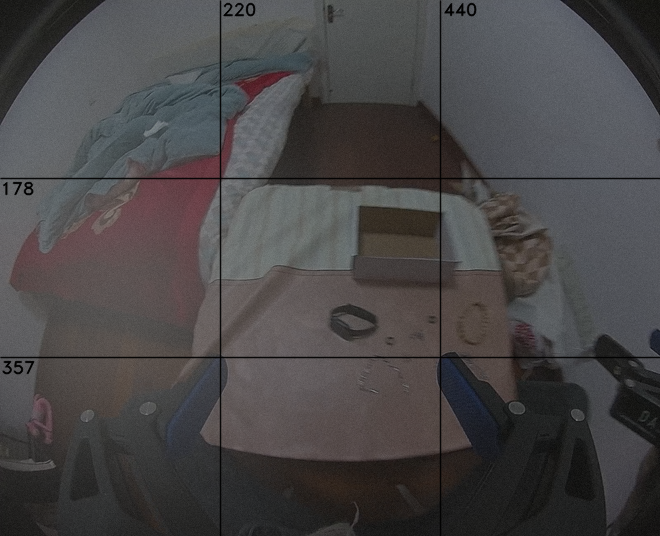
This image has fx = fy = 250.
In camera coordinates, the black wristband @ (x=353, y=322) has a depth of 41.6 centimetres.
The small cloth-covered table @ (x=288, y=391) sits 35.9 centimetres from the camera.
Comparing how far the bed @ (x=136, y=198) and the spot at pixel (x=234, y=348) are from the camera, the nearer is the spot at pixel (x=234, y=348).
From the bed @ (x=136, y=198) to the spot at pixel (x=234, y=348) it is 58.0 centimetres.
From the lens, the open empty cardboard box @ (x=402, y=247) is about 49.3 centimetres away.
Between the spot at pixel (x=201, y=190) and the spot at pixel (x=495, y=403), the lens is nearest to the spot at pixel (x=495, y=403).
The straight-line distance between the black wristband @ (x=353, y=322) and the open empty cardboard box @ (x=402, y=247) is 18.9 centimetres.
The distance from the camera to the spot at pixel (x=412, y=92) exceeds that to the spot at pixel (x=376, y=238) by 136.2 centimetres.
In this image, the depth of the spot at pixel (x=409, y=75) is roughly 171.1 centimetres.
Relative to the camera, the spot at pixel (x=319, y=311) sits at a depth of 42.8 centimetres.
